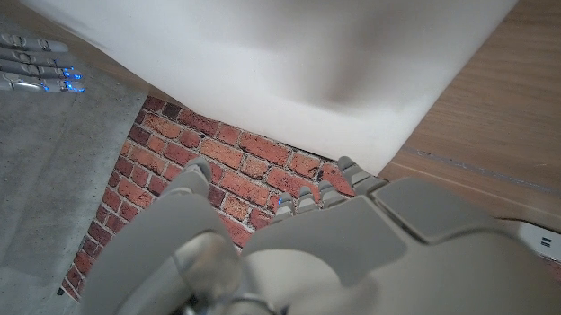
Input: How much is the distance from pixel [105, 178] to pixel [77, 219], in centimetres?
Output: ~19.1 centimetres
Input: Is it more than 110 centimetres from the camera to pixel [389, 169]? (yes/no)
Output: no
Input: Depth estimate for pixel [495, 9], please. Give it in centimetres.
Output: ~10.0 centimetres
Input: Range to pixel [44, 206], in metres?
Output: ~0.732 metres
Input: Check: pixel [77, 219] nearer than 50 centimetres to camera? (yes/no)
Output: no
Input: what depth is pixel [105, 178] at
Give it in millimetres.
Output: ~896 millimetres
